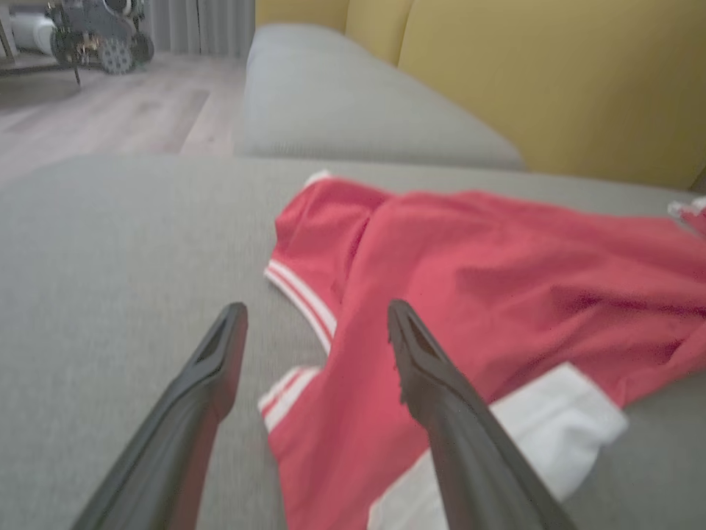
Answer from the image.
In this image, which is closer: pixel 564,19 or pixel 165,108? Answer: pixel 564,19
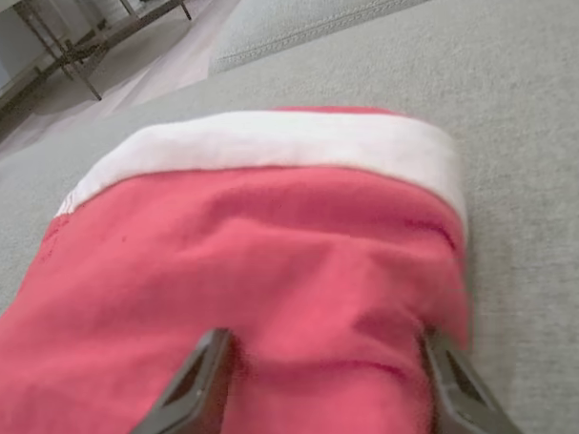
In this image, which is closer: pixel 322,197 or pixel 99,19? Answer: pixel 322,197
